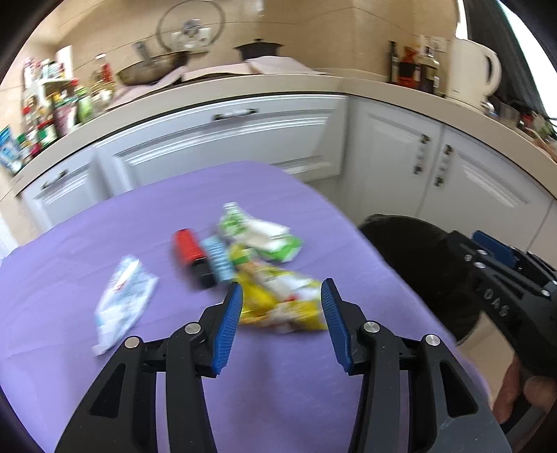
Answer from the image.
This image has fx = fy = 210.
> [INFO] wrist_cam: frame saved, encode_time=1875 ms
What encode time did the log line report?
1875 ms
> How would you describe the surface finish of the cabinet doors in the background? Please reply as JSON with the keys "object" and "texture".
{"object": "cabinet doors", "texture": "smooth with raised panel molding"}
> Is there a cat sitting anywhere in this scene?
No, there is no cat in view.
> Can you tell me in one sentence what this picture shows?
A black gripper reaches over a purple-covered table holding a few small colorful items, with white cabinets and a cluttered kitchen counter behind it.
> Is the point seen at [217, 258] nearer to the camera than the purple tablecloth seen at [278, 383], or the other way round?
The purple tablecloth.
